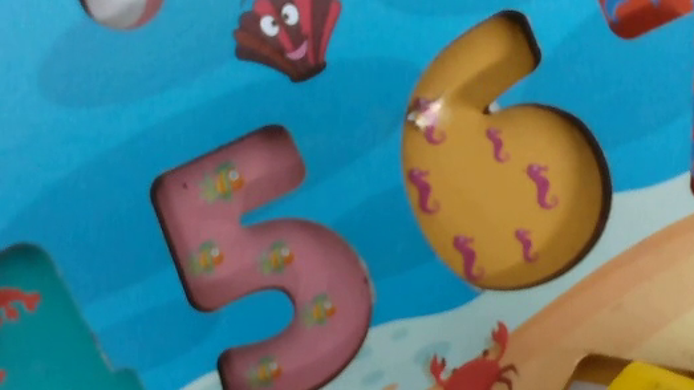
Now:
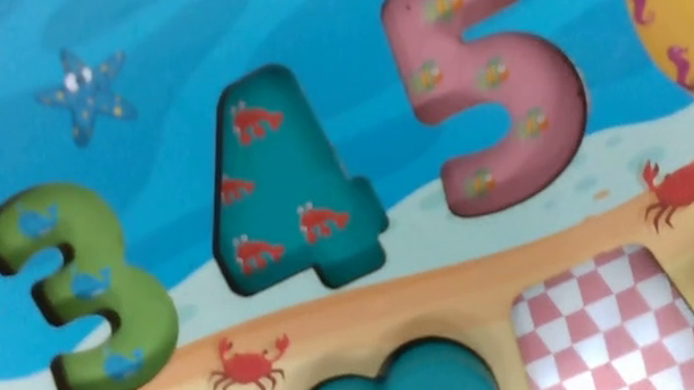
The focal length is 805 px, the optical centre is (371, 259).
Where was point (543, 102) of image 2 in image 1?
[328, 290]
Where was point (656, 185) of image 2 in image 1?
[443, 379]
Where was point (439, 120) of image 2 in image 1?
[218, 306]
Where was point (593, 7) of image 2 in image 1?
[375, 198]
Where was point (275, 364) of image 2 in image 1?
out of view
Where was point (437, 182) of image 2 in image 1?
[213, 374]
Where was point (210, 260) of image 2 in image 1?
out of view
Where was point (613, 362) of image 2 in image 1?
out of view
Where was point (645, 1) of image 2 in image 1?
[430, 191]
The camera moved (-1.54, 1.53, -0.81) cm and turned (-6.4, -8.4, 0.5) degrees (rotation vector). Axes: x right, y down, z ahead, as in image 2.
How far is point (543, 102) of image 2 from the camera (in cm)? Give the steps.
Same point in image 1: (328, 290)
Lens distortion: small
With the camera's turn undone = (328, 290) rotated by (6.4, 8.4, -0.5) degrees = (446, 200)
Shift in y = 200 − 102 = 98 px
Pixels from centre = 200 − 259 = -59 px
Depth = (focal length × move down − pixels from centre × move ahead) / shift = (805 × 1.53 − (-59) × (-0.81)) / 98 = (1231.65 − 47.79) / 98 = 1183.86 / 98 = 12.1 cm
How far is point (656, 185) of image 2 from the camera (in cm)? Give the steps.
Same point in image 1: (443, 379)
Lens distortion: small
With the camera's turn undone = (443, 379) rotated by (6.4, 8.4, -0.5) degrees = (564, 289)
Shift in y = 289 − 185 = 104 px
Pixels from centre = 289 − 259 = 30 px
Depth = (focal length × move down − pixels from centre × move ahead) / shift = (805 × 1.53 − 30 × (-0.81)) / 104 = (1231.65 − (-24.3)) / 104 = 1255.95 / 104 = 12.1 cm
